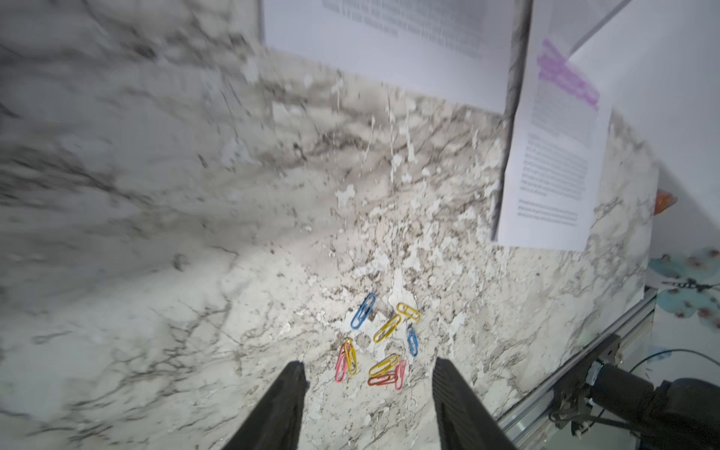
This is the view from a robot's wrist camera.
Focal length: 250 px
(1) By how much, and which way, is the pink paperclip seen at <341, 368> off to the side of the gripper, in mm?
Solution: Probably 16 mm left.
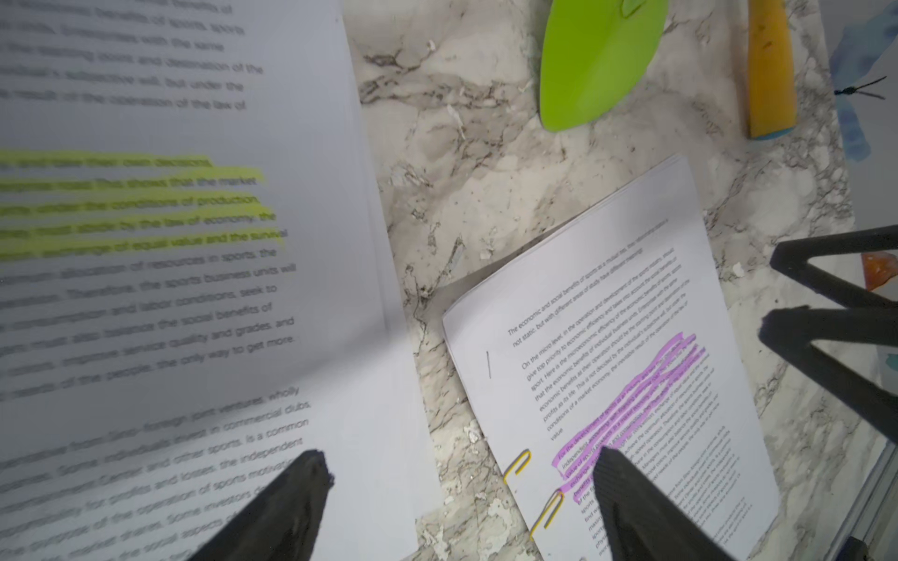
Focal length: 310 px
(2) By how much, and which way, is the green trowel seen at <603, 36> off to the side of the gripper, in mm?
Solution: Probably 78 mm right.
